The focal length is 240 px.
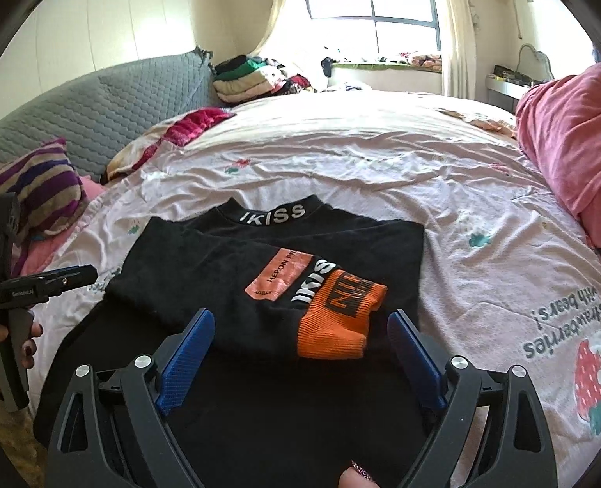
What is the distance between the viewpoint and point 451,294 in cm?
18.6

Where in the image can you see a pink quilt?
(568, 141)

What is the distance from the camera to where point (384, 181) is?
1.156 feet

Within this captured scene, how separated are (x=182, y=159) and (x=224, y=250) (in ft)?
1.76

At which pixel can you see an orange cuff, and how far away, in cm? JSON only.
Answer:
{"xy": [342, 316], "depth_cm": 18.5}

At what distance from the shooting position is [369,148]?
0.48m

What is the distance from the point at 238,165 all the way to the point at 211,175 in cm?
6.6

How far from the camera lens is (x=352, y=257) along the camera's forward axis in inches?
9.47

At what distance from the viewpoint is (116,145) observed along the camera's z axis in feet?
2.69

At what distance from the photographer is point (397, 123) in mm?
642

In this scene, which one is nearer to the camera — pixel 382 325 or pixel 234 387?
pixel 234 387

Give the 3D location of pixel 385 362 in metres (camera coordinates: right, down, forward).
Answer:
(0.063, 0.087, 0.153)

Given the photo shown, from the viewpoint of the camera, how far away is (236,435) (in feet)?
0.41

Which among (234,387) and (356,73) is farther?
(356,73)

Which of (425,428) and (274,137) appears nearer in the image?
(425,428)

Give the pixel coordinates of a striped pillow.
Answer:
(42, 188)

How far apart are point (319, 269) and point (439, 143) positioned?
17.80 inches

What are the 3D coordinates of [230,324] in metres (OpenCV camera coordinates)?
(-0.060, 0.069, 0.189)

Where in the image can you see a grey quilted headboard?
[100,110]

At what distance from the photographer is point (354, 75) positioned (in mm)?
2109

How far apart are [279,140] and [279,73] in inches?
60.32
